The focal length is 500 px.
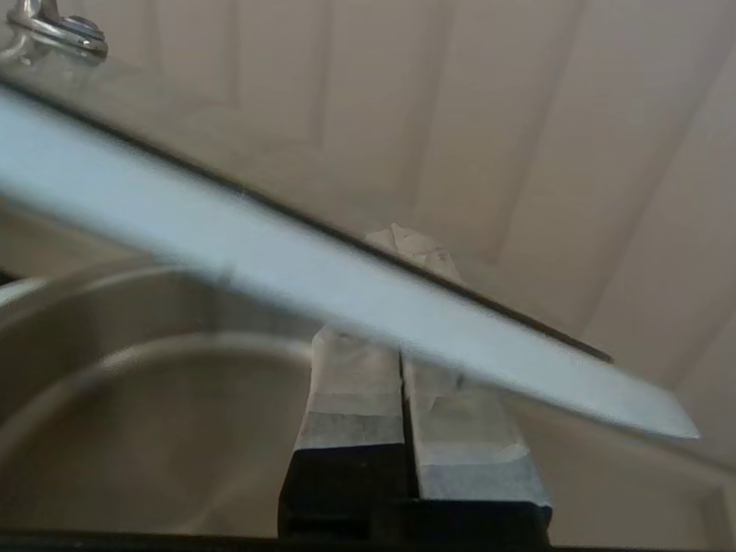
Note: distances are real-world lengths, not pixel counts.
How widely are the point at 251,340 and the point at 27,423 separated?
15.7cm

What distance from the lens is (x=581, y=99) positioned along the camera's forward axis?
0.987ft

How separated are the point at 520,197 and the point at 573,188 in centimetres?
3.4

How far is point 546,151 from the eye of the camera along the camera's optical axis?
0.321 metres

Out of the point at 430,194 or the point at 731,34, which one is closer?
the point at 731,34

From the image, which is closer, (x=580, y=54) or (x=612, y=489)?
(x=580, y=54)

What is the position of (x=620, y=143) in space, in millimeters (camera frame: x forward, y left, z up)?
(304, -154, 80)

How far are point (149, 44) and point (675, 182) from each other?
39.9cm

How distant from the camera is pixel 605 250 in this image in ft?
1.102

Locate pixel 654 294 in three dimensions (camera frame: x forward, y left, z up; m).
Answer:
(0.337, -0.193, -0.013)

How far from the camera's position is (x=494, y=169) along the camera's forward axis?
338 mm

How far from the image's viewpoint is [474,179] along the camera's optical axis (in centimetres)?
34.6

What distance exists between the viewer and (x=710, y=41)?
10.49 inches

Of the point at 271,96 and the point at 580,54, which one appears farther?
the point at 271,96

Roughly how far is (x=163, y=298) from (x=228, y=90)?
0.172 m

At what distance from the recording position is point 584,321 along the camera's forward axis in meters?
0.363

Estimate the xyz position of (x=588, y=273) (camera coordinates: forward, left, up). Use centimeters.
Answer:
(34.6, -15.3, 0.2)

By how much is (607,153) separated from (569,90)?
0.046m

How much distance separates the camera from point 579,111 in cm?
30.4

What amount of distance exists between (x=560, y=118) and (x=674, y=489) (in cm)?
28.8

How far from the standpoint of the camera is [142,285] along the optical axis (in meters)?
0.339
